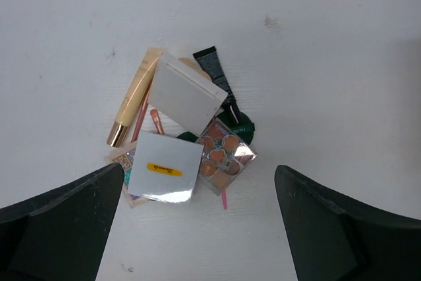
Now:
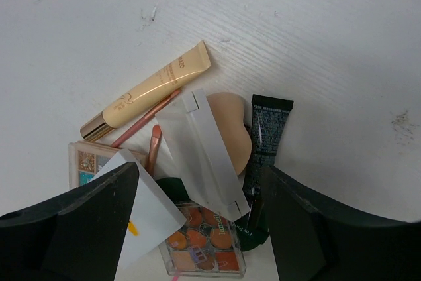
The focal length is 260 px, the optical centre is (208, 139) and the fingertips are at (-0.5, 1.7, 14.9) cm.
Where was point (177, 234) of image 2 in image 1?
[205, 161]
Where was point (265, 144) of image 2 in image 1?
[215, 72]
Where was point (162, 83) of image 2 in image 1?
[141, 78]
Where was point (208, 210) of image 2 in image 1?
[211, 128]
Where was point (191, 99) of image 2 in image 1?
[163, 58]
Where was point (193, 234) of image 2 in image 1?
[214, 152]
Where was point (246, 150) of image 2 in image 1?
[207, 78]
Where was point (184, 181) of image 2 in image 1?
[190, 129]
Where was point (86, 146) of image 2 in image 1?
[115, 152]
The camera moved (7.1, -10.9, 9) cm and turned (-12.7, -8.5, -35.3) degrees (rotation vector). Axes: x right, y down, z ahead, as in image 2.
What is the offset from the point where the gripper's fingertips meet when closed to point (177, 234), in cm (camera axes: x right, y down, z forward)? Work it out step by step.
Same point in image 1: (205, 161)
Lens distortion: small
Corrected for the turn = (205, 161) rotated by (12.7, 8.5, 35.3) degrees = (247, 112)
Parallax in y = 112 - 234 = -122 px
Pixels from centre = 112 - 139 = -27 px
Depth = (focal length * move down - pixels from centre * move ahead) / parallax = (260 * (-10.9) - (-27) * 9) / (-122) = (-2834 - (-243)) / (-122) = -2591 / (-122) = 21.2 cm
Right of the camera = (x - centre x) * depth / focal length = (177 - 208) * 21.2 / 260 = -2.5 cm
Down from the camera = (y - centre y) * depth / focal length = (234 - 139) * 21.2 / 260 = 7.7 cm
From the fingertips = (right, down, depth) - fingertips = (-2.5, 7.7, 21.2) - (-0.5, 1.7, 14.9) = (-2.0, 6.0, 6.3) cm
Between the fingers? no
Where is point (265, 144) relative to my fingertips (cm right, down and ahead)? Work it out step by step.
Same point in image 1: (215, 72)
Lens distortion: small
Corrected for the turn = (215, 72) rotated by (12.7, 8.5, 35.3) degrees = (314, 38)
Parallax in y = 38 - 144 = -106 px
Pixels from centre = 38 - 139 = -101 px
Depth = (focal length * move down - pixels from centre * move ahead) / parallax = (260 * (-10.9) - (-101) * 9) / (-106) = (-2834 - (-909)) / (-106) = -1925 / (-106) = 18.2 cm
Right of the camera = (x - centre x) * depth / focal length = (265 - 208) * 18.2 / 260 = 4.0 cm
Down from the camera = (y - centre y) * depth / focal length = (144 - 139) * 18.2 / 260 = 0.3 cm
From the fingertips = (right, down, depth) - fingertips = (4.0, 0.3, 18.2) - (-0.5, 1.7, 14.9) = (4.5, -1.4, 3.3) cm
Between the fingers? no
